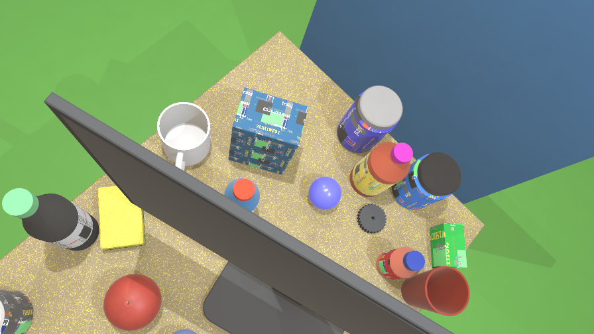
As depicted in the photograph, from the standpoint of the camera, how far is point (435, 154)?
2.331 ft

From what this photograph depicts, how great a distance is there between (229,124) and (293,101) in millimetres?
128

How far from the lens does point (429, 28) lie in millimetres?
765

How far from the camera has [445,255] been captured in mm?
739

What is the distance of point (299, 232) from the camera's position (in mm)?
755

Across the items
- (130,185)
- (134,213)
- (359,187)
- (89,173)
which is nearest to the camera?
(130,185)

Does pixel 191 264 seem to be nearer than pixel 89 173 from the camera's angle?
Yes

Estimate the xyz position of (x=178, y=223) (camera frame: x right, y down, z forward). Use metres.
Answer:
(-0.132, 0.063, 0.489)

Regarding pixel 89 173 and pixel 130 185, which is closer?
pixel 130 185

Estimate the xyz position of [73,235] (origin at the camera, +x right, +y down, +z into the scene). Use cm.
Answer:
(-30.0, 9.2, 59.1)

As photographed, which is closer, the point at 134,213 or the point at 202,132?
the point at 134,213

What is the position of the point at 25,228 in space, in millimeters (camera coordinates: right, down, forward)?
(-334, 75, 542)

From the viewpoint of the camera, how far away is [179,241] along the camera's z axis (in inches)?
28.13

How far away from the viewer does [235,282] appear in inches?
27.68

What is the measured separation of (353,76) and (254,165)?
39.6 centimetres

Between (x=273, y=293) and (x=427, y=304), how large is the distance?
238 mm

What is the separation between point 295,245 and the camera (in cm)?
27.7

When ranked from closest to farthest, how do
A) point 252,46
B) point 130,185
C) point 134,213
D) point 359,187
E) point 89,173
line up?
point 130,185 → point 134,213 → point 359,187 → point 89,173 → point 252,46

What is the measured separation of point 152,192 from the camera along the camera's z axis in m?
0.374

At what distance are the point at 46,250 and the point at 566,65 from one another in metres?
0.819

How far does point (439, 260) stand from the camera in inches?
29.81

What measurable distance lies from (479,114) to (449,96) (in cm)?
6.5

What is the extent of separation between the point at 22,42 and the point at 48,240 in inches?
46.75
